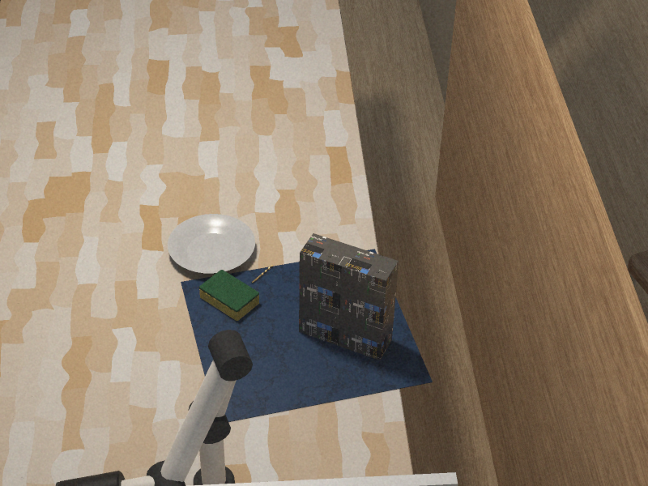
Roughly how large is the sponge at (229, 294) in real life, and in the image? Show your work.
Real size: about 10.9 cm
Endpoints: (207, 280), (251, 309)
Size in pixels = sqrt((251 - 207)^2 + (309 - 280)^2) = 53 px
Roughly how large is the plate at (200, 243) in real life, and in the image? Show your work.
Real size: about 18.0 cm
Endpoints: (168, 243), (254, 243)
Size in pixels = 254 - 168 = 86 px
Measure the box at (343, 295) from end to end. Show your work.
Real size: about 18.5 cm
Endpoints: (299, 281), (393, 312)
Size in pixels = sqrt((393 - 299)^2 + (312 - 281)^2) = 99 px
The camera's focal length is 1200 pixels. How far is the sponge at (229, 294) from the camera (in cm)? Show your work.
Distance from the camera = focal length * real size / size in pixels = 1200 * 10.9 / 53 = 246.8 cm
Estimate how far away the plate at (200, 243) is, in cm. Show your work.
Distance from the camera = focal length * real size / size in pixels = 1200 * 18.0 / 86 = 251.2 cm
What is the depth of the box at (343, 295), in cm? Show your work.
Distance from the camera = focal length * real size / size in pixels = 1200 * 18.5 / 99 = 224.2 cm
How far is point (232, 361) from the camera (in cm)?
182.7
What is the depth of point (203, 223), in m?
2.562
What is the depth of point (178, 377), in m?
2.266
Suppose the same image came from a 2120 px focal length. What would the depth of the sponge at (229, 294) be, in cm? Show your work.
Distance from the camera = focal length * real size / size in pixels = 2120 * 10.9 / 53 = 436.0 cm
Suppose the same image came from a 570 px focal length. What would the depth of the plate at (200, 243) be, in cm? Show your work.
Distance from the camera = focal length * real size / size in pixels = 570 * 18.0 / 86 = 119.3 cm
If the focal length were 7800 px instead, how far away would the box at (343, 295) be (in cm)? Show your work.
Distance from the camera = focal length * real size / size in pixels = 7800 * 18.5 / 99 = 1457.6 cm
